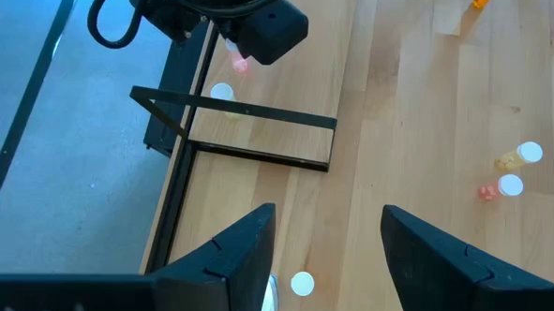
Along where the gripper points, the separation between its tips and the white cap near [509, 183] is 10 inches.
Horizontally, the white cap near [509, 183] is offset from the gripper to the right.
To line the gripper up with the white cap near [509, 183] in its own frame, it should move 10 inches right and 4 inches down.
